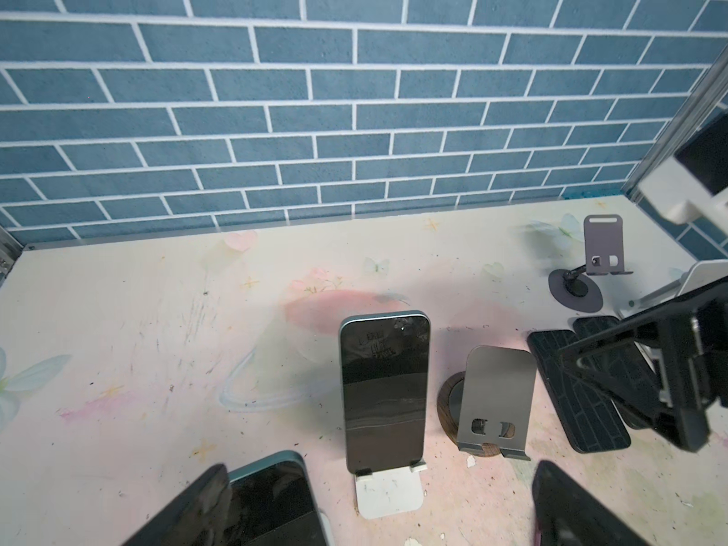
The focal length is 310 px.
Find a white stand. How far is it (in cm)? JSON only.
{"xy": [388, 490], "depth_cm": 30.0}
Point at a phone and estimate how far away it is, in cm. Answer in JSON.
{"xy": [382, 342], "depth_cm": 23.1}
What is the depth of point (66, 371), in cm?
35.4
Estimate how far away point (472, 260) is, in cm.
50.7
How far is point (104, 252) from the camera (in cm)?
46.3
